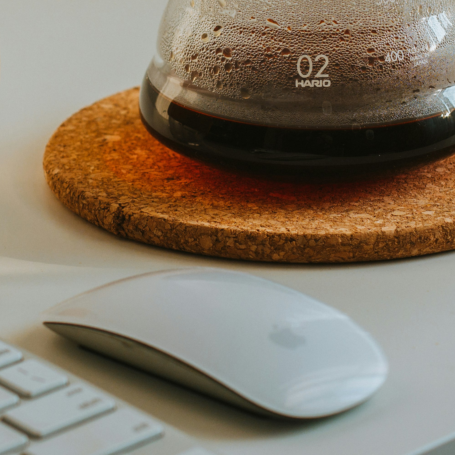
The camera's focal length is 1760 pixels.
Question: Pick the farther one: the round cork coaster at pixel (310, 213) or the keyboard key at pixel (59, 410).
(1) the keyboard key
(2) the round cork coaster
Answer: 2

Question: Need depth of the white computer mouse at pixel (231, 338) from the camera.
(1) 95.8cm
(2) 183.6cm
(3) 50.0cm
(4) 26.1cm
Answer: 3

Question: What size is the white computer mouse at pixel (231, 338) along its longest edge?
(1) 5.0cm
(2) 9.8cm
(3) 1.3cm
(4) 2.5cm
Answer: 2

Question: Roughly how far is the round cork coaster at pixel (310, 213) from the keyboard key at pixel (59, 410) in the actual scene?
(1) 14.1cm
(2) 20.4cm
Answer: 1

